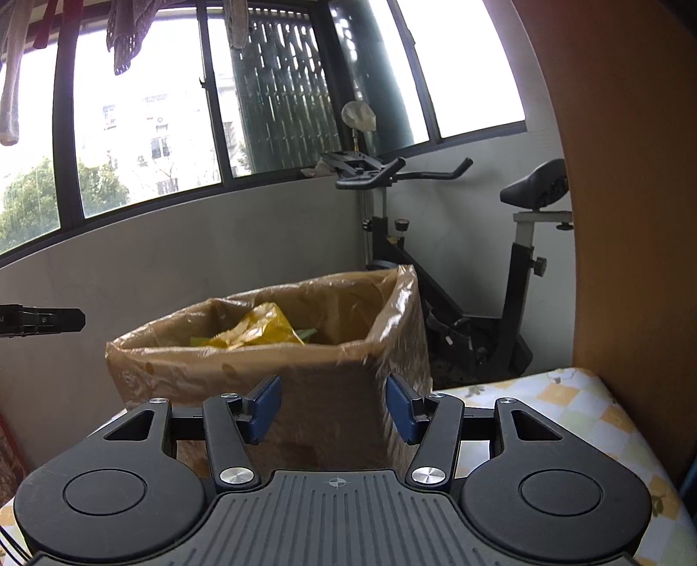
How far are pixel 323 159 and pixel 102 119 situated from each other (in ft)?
3.40

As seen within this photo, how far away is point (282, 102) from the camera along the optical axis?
155.1 centimetres

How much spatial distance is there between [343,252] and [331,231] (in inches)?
4.78

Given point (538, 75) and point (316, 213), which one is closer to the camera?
point (538, 75)

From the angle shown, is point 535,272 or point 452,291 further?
point 452,291

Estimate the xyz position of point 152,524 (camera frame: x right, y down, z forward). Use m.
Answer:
(-0.031, 0.038, 0.039)

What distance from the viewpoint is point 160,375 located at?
8.69 inches

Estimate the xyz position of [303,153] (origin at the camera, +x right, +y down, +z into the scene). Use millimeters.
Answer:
(-184, -817, 1627)

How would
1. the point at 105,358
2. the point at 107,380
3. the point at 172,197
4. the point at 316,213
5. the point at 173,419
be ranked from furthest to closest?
the point at 316,213 → the point at 172,197 → the point at 107,380 → the point at 105,358 → the point at 173,419

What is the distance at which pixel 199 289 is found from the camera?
120.3 cm

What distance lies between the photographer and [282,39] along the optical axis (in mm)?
1470

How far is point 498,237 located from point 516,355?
445mm

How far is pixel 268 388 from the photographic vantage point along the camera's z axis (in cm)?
11.4

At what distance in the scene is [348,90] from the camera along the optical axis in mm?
1587

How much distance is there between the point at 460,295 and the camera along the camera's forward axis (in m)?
1.33

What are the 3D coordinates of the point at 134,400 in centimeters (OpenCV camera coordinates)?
(-19.5, 9.4, 25.9)

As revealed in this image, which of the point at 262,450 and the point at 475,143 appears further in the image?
the point at 475,143

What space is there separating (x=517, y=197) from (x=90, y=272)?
4.601ft

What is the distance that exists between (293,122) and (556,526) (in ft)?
6.24

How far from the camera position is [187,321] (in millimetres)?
397

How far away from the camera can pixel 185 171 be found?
4.114 feet

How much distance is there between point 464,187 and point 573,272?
529 mm

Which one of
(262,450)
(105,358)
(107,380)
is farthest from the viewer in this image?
(107,380)
